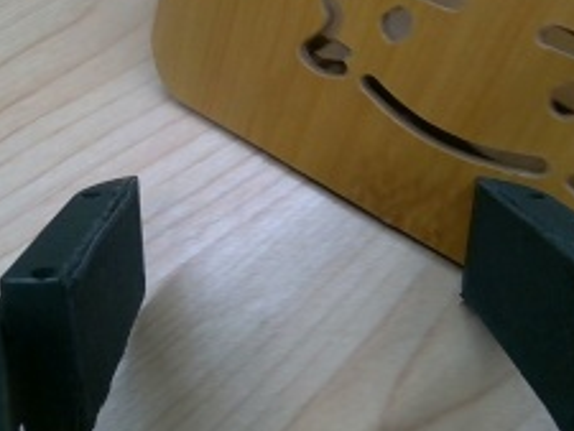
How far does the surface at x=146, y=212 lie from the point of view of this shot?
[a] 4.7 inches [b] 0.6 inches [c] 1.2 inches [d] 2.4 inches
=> [a] 4.7 inches
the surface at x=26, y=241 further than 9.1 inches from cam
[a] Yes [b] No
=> [b] No
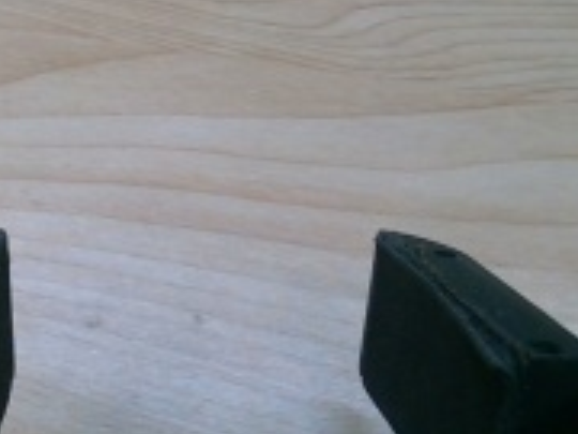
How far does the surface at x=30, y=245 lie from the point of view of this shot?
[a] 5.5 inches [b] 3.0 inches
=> [a] 5.5 inches
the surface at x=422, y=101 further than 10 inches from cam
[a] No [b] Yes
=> [a] No
